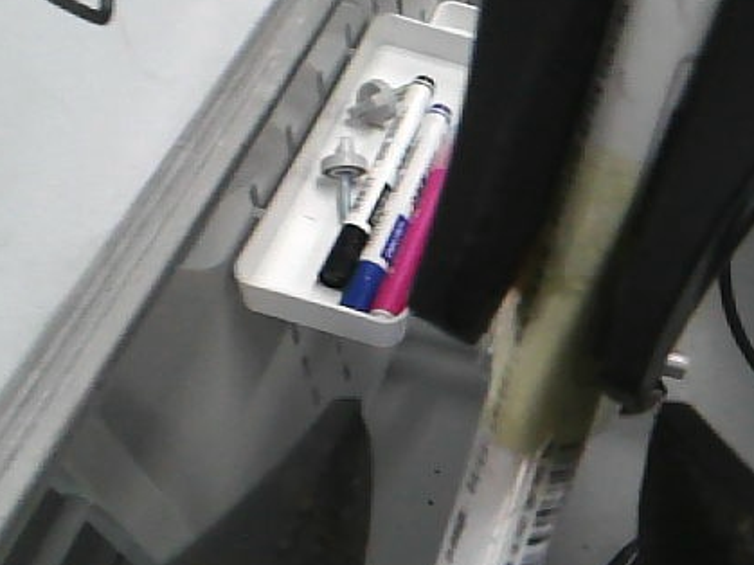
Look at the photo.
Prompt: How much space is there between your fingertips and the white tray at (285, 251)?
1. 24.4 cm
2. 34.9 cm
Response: 2

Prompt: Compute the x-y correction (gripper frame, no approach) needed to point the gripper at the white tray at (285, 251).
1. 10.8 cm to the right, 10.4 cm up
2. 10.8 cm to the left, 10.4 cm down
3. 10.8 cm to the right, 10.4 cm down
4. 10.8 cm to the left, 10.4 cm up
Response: 2

